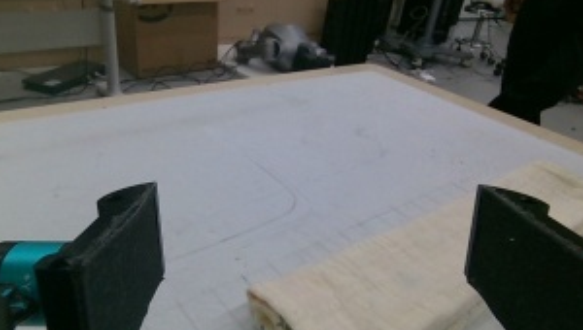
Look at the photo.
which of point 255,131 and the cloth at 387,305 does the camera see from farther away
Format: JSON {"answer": "point 255,131"}
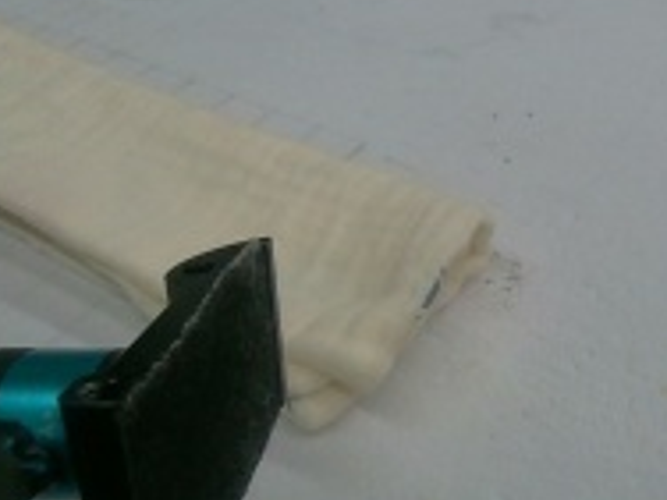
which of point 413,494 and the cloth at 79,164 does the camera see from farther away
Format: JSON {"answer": "cloth at 79,164"}
